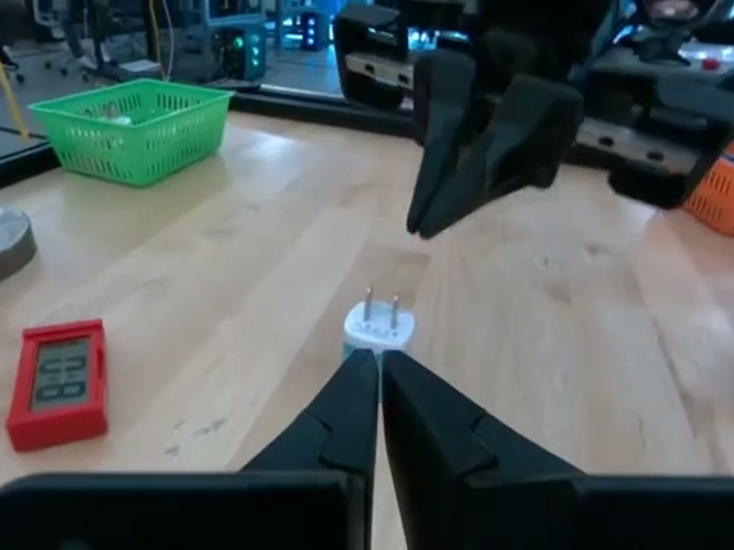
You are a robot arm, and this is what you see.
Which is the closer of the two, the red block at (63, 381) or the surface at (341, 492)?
I'd say the surface at (341, 492).

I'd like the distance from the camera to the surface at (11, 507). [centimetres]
Roughly 3.4 cm.

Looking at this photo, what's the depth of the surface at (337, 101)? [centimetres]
Its depth is about 65.2 cm.

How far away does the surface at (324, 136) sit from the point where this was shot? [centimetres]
57.2 cm or so.

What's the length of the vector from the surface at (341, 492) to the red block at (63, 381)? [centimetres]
20.9 cm

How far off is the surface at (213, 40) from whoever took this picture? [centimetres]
It's about 384.3 cm away.

